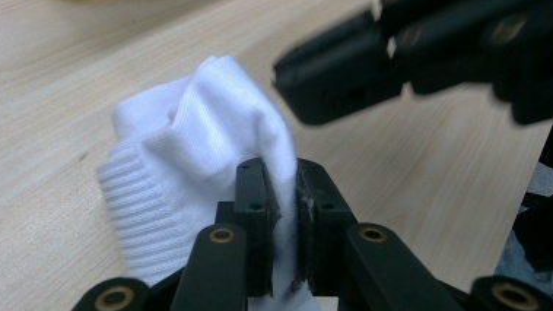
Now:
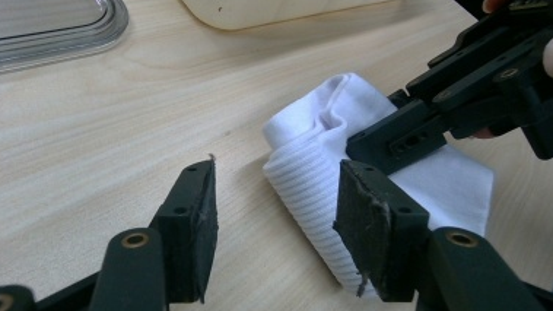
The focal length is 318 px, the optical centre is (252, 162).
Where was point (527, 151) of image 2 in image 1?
[486, 108]
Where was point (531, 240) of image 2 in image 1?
[476, 221]
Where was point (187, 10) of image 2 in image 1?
out of view
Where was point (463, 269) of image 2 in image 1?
on the gripper
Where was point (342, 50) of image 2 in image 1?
[258, 1]
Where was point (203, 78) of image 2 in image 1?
[48, 78]
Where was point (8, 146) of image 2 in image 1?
out of view
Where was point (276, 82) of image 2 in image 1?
[158, 66]
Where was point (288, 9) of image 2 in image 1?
out of view
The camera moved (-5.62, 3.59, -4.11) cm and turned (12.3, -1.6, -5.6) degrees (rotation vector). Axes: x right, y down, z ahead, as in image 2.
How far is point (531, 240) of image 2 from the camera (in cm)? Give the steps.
Match in image 1: (476, 221)
Lens distortion: small
Without the rotation = (476, 221) rotated by (-12.3, 1.6, 5.6) degrees = (496, 323)
Shift in y = 323 - 240 = 83 px
Pixels from centre = 323 - 162 = 161 px
Depth = (focal length · move down - pixels from centre · move ahead) / shift = (318 · 3.59 - 161 · (-4.11)) / 83 = (1141.62 - (-661.71)) / 83 = 1803.33 / 83 = 21.7 cm
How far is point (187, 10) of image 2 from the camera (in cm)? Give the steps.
Match in image 1: out of view, so can't triangulate
Depth ≈ 21.8 cm
